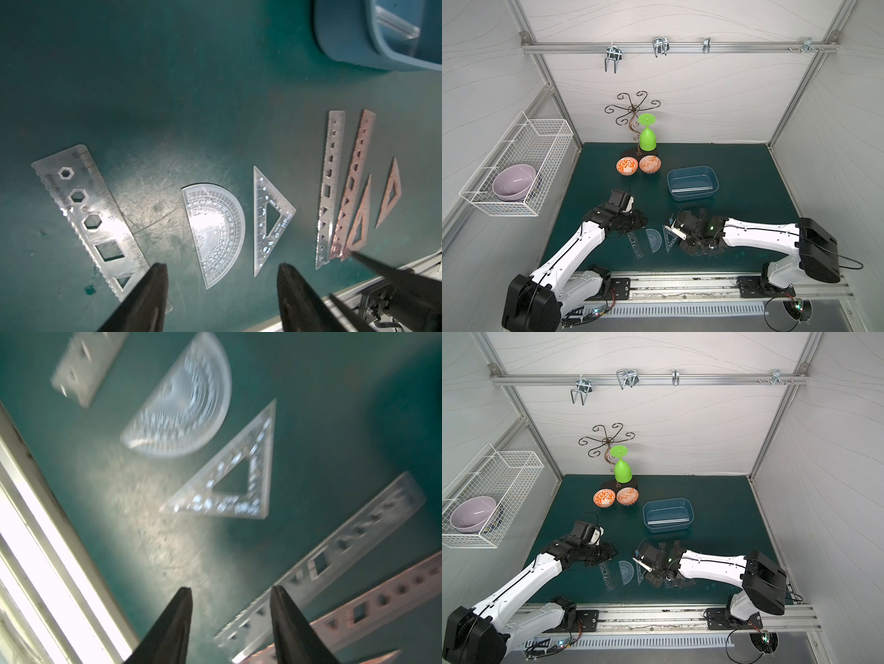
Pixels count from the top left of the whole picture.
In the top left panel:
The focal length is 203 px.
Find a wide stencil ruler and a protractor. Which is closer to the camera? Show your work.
Wide stencil ruler: pixel (94, 212), depth ≈ 14.7 cm
Protractor: pixel (216, 231), depth ≈ 20.0 cm
Compare the depths: 14.7 < 20.0
Closer: wide stencil ruler
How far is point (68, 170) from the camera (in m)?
0.136
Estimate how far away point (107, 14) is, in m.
0.132
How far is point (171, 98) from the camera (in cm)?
15.9
